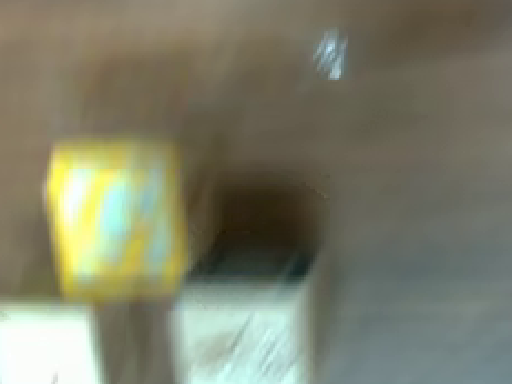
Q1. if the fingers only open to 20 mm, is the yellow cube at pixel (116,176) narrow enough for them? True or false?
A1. False

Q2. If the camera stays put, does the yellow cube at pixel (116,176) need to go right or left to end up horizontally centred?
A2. right

